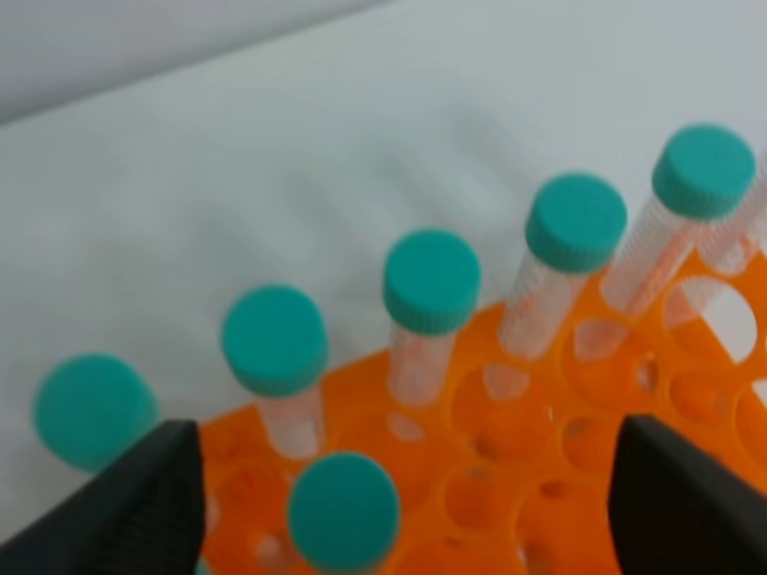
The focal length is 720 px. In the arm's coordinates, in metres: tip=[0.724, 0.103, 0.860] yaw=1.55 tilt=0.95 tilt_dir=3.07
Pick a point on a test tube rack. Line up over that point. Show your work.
Test tube rack: at (575, 419)
Going straight down, the gripper lands: below the image
Gap right in the image ≈ 0.056 m
Gap up in the image ≈ 0.040 m
Image right, in the arm's axes = (cos(yaw), sin(yaw)) = (cos(1.55), sin(1.55)) = (0.021, 1.000)
Image up, in the arm's axes = (-sin(yaw), cos(yaw)) = (-1.000, 0.021)
Move = gap right · image right + gap up · image up = 0.056 · (0.021, 1.000) + 0.040 · (-1.000, 0.021) = (-0.039, 0.057) m
Goal = tip + move = (0.724, 0.103) + (-0.039, 0.057) = (0.685, 0.160) m
Distance to move = √((-0.039)² + 0.057²) = 0.069 m
Lined up before moving (within 0.02 m)? 0.069 ≥ 0.02, so no
